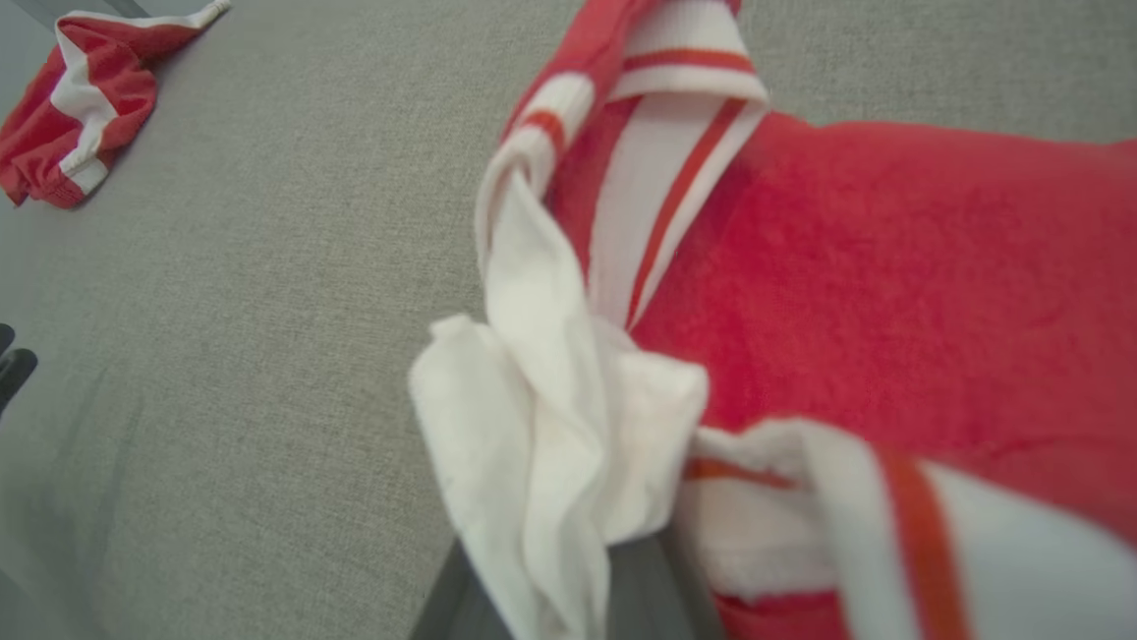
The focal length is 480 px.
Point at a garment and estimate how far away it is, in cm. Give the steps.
Pixel: (76, 119)
Edge pixels: (52, 52), (146, 119)
Apparent span = sqrt((146 - 52)^2 + (119 - 52)^2) = 115 px
Actual span ≈ 7.6 cm
Depth = focal length * actual span / apparent span = 480 * 7.6 / 115 = 31.7 cm
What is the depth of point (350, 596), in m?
0.15
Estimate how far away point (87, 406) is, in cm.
24.2
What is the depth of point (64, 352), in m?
0.27
